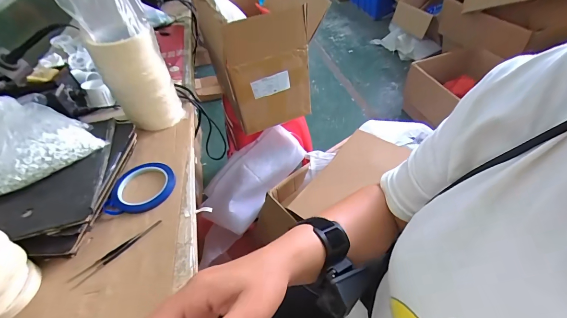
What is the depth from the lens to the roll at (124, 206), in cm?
48.6
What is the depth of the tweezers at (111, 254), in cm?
40.9
